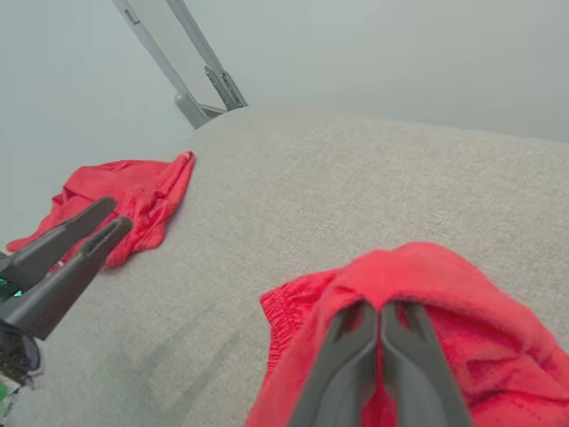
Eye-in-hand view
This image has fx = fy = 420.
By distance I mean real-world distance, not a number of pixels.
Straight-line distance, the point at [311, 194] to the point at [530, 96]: 43.8 cm.
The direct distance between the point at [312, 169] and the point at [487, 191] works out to 20.1 cm.
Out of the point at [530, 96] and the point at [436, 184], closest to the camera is the point at [436, 184].
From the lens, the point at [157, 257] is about 49.9 cm away.
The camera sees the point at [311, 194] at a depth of 44.7 cm.
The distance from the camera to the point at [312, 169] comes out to 48.2 cm.
